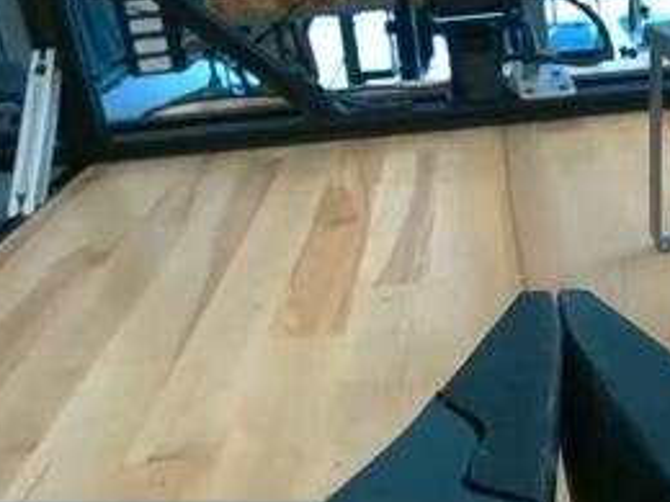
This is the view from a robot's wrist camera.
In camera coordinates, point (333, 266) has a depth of 53.7 centimeters.
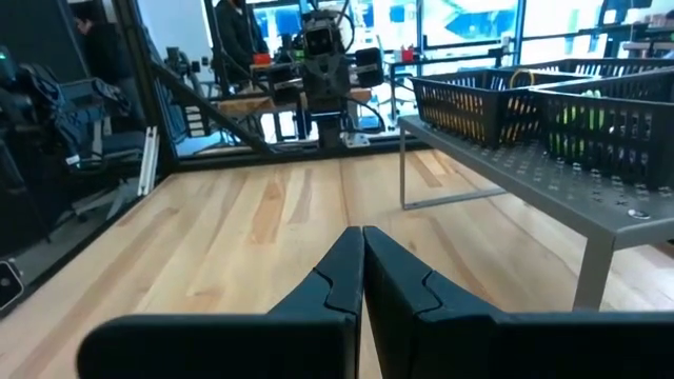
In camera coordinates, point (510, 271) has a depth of 36.6 centimeters.
